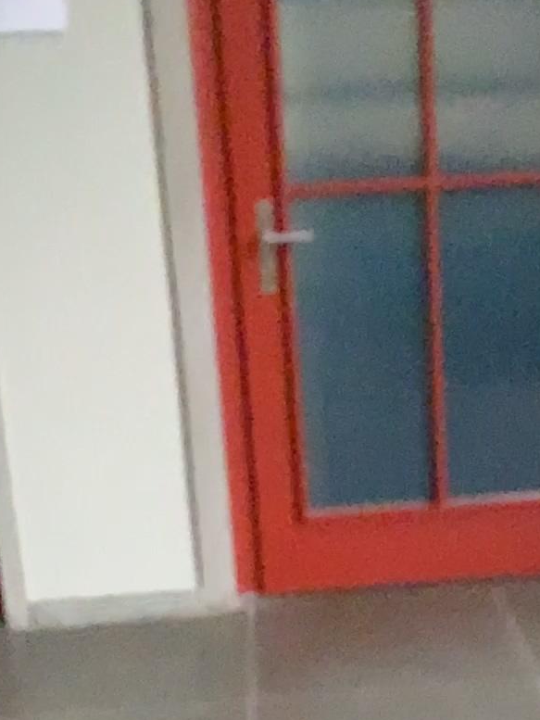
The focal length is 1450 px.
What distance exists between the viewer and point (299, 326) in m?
3.93

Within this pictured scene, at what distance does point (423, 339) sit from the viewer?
3.93 m

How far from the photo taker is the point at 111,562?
13.0 ft

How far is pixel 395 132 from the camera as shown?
151 inches

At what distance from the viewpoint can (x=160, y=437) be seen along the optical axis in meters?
3.89

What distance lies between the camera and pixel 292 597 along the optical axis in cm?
404

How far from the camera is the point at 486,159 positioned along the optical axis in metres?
3.86

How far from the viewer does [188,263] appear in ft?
12.5
